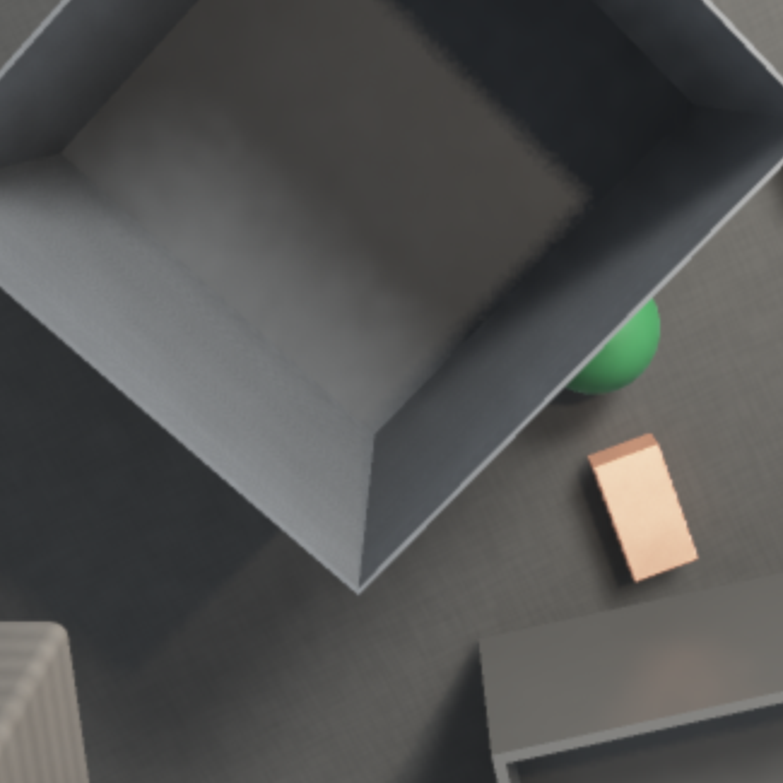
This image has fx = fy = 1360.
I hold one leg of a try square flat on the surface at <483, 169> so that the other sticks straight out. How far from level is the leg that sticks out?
90°
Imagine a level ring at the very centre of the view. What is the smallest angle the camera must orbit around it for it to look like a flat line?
77°
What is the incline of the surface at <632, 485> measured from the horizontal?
0°
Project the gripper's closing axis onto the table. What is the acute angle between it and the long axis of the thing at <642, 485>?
70°
